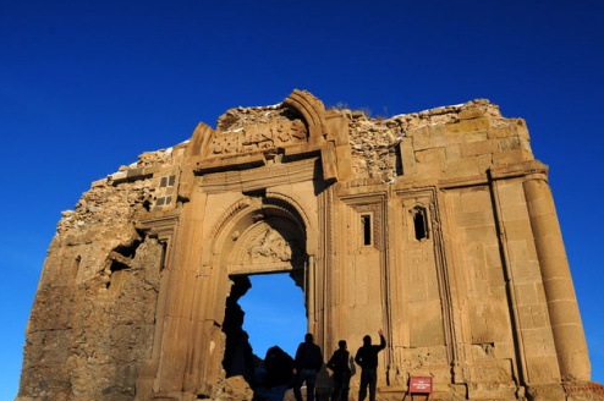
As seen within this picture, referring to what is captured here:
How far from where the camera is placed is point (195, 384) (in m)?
10.8

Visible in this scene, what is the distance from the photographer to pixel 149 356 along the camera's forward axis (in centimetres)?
1104

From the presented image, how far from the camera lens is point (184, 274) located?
461 inches

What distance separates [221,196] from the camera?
496 inches

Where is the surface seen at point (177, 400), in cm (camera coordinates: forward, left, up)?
(1030, 242, -391)

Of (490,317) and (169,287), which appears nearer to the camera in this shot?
(490,317)

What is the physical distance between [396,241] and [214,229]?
4.25 meters

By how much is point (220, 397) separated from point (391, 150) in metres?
6.51

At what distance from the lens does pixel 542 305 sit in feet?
30.1

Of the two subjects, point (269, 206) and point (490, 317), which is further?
point (269, 206)

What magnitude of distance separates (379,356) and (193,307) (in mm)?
4230

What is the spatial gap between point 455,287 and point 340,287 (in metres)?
2.16

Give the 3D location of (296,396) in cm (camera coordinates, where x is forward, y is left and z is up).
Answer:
(879, 9, -327)

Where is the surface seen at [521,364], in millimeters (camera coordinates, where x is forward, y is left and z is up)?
(8840, -3680, -2758)

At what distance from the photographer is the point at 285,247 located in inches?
481

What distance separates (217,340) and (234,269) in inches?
65.3

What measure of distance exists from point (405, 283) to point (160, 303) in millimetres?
5283

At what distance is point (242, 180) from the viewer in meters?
12.5

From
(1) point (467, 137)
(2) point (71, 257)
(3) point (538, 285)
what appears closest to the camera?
(3) point (538, 285)

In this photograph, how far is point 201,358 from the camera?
11128mm

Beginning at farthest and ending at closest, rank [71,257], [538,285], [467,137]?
[71,257], [467,137], [538,285]

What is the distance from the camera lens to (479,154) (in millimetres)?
10817
